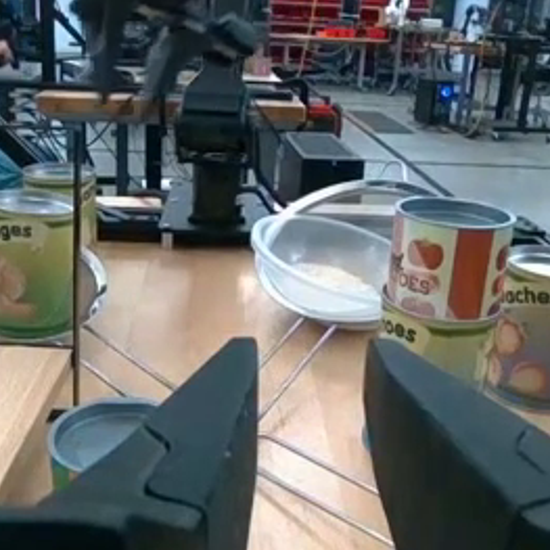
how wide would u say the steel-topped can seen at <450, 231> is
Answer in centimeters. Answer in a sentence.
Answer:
To fit around the steel-topped can seen at <450, 231>, the fingers should spread 5.8 centimeters.
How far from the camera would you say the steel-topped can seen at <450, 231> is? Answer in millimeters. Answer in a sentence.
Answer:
The distance between the lens and the steel-topped can seen at <450, 231> is 347 millimeters.
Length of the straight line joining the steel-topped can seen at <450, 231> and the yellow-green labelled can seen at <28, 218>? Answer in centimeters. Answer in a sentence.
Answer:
A straight line from the steel-topped can seen at <450, 231> to the yellow-green labelled can seen at <28, 218> would be 27.4 centimeters long.
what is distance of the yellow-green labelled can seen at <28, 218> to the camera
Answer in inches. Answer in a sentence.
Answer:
The range from the camera to the yellow-green labelled can seen at <28, 218> is 17.9 inches.
